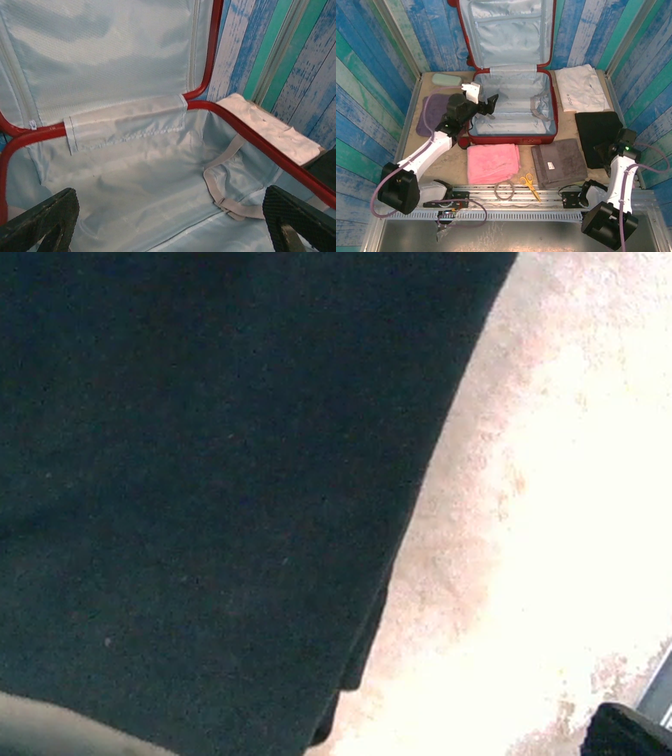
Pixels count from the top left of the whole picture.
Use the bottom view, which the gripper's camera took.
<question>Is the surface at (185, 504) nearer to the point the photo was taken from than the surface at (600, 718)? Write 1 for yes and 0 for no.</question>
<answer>0</answer>
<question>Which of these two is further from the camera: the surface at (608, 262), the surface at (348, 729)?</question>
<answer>The surface at (348, 729)</answer>
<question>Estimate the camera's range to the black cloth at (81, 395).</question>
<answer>6.1 inches</answer>
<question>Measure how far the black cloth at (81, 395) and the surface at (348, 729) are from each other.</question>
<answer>4.2 inches</answer>
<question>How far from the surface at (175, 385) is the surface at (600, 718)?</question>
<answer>4.3 inches</answer>
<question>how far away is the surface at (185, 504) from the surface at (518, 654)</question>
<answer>3.4 inches</answer>
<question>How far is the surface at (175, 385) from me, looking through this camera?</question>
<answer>6.0 inches</answer>
